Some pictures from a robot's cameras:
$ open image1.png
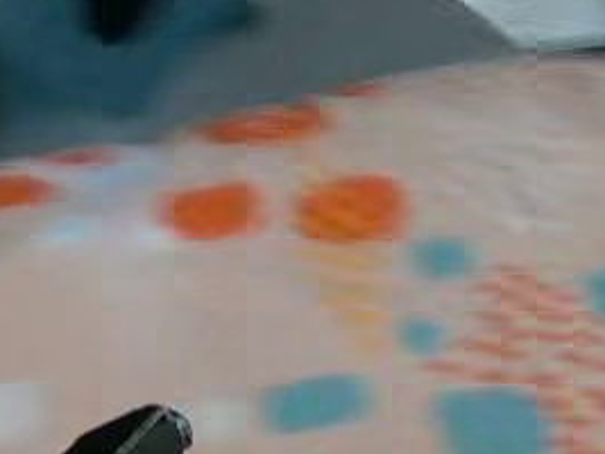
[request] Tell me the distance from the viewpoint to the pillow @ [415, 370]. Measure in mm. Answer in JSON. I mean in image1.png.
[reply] {"result_mm": 235}
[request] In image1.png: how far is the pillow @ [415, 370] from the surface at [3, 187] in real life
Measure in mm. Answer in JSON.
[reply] {"result_mm": 133}
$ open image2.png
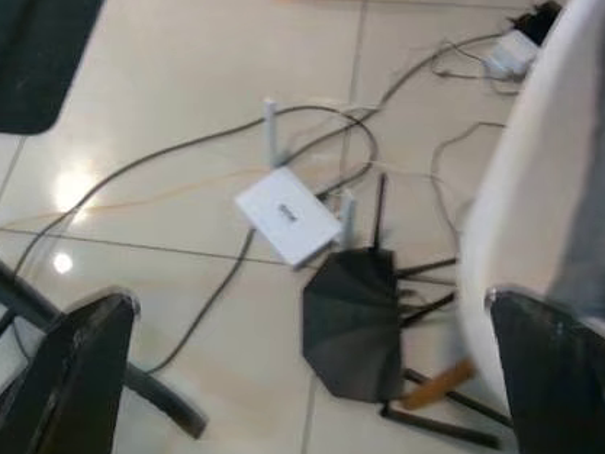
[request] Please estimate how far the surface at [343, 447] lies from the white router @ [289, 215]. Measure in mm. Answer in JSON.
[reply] {"result_mm": 358}
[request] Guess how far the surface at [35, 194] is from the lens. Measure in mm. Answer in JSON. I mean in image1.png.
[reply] {"result_mm": 278}
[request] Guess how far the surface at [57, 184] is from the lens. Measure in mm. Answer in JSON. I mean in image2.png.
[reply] {"result_mm": 1006}
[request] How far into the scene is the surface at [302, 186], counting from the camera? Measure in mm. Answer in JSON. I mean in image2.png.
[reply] {"result_mm": 963}
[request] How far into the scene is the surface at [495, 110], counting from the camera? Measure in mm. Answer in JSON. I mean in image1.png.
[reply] {"result_mm": 310}
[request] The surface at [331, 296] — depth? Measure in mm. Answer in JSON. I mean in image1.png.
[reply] {"result_mm": 250}
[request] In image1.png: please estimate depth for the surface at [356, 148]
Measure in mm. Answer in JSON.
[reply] {"result_mm": 292}
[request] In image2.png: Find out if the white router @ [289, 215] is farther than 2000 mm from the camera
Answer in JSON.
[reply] {"result": false}
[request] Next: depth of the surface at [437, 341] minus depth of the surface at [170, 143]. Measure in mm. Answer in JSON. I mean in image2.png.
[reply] {"result_mm": -168}
